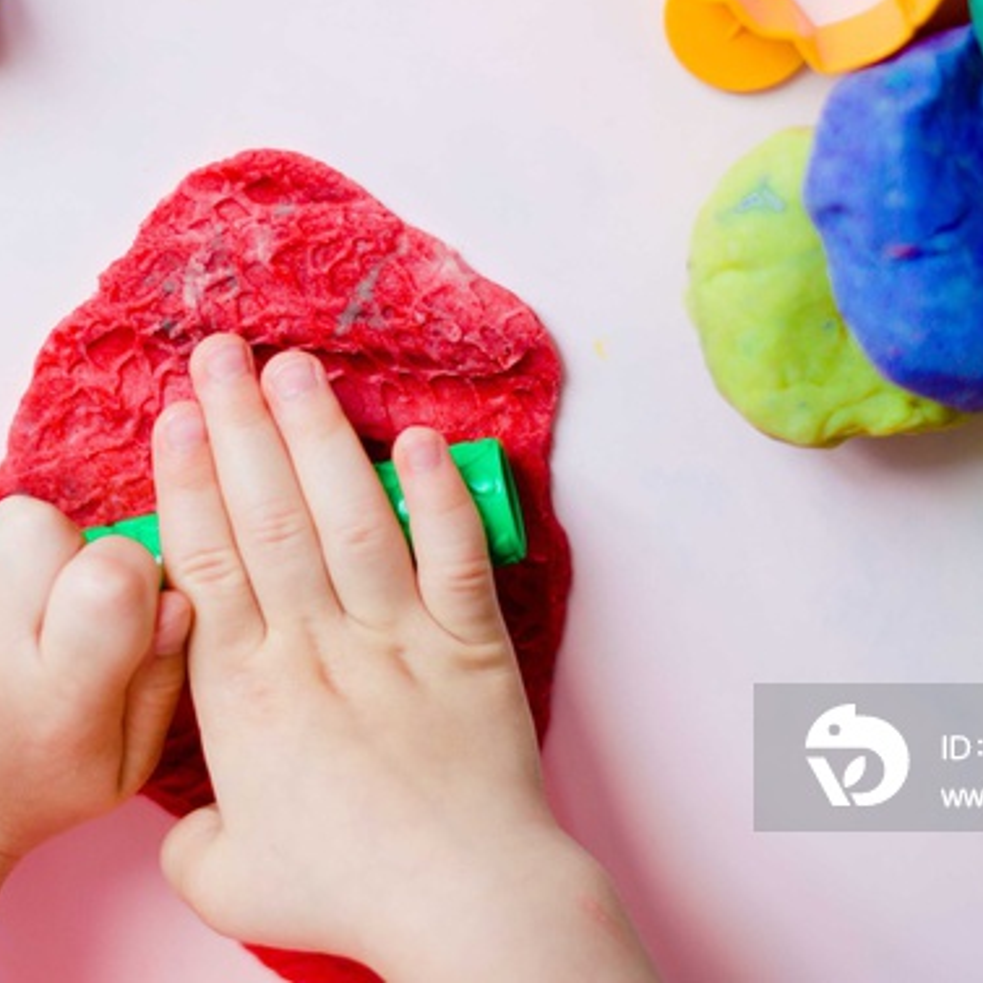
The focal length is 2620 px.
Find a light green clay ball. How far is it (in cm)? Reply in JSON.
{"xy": [786, 314], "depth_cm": 44.9}
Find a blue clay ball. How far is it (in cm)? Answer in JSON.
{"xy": [958, 233], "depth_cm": 42.9}
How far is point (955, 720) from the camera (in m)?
0.49
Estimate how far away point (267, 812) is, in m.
0.44
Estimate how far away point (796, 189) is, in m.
0.45
